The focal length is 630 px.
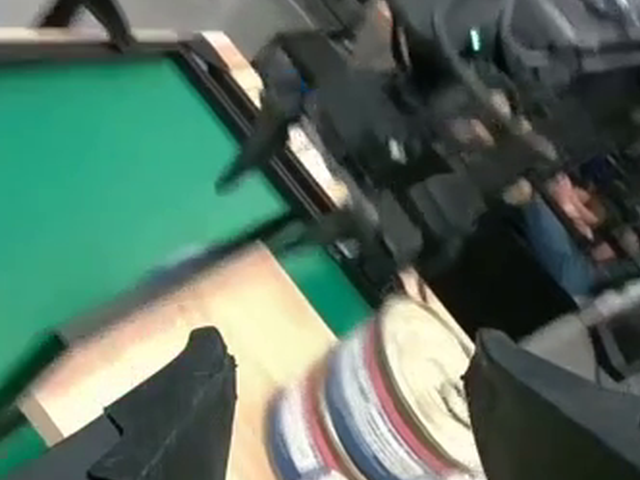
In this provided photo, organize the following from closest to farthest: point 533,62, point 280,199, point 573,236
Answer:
1. point 533,62
2. point 280,199
3. point 573,236

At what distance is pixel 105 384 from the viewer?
0.26 m

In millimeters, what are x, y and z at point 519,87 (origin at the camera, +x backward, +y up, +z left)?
(-433, 103, -135)

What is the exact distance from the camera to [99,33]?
0.68 meters

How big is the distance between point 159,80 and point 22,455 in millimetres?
498

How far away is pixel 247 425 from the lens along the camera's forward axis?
0.30m

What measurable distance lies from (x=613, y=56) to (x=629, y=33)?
0.03m

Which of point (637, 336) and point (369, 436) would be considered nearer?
point (369, 436)

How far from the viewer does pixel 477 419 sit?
0.328 feet

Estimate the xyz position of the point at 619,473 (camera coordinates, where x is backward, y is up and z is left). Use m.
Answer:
(-0.064, -0.024, -0.030)

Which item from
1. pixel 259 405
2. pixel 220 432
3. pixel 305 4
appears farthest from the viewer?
pixel 305 4

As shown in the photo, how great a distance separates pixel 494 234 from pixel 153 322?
197.4cm

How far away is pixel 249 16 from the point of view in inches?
140.54

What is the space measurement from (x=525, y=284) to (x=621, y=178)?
18.86 inches

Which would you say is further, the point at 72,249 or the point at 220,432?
the point at 72,249

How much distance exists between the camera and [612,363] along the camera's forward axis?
15.725ft

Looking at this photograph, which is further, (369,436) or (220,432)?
(369,436)

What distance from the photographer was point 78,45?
0.64 m

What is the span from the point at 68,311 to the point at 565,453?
44.1 centimetres

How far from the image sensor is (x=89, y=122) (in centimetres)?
60.7

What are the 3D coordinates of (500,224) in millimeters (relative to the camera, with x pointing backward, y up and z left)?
(-2138, 50, -605)

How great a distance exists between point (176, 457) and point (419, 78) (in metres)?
0.36

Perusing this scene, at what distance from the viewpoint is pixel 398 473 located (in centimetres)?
26.8
